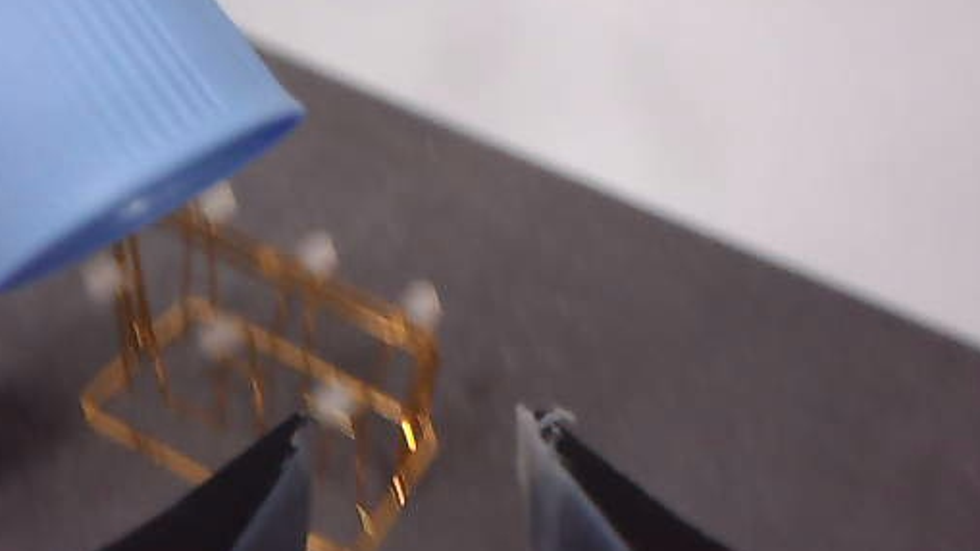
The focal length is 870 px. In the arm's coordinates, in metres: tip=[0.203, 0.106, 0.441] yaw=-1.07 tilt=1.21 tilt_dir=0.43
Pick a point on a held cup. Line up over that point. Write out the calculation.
Held cup: at (54, 39)
Where the gripper would land: below the image
Error right in the image ≈ -0.092 m
Error up in the image ≈ 0.112 m
Image right, in the arm's axes = (cos(yaw), sin(yaw)) = (cos(-1.07), sin(-1.07)) = (0.480, -0.877)
Image up, in the arm's axes = (-sin(yaw), cos(yaw)) = (0.877, 0.480)
Move = error right · image right + error up · image up = -0.092 · (0.480, -0.877) + 0.112 · (0.877, 0.480) = (0.054, 0.134) m
Target = tip + move = (0.203, 0.106) + (0.054, 0.134) = (0.257, 0.240) m
Length of the move = √(0.054² + 0.134²) = 0.144 m
Lined up to begin with (within 0.02 m)? 0.144 ≥ 0.02, so no
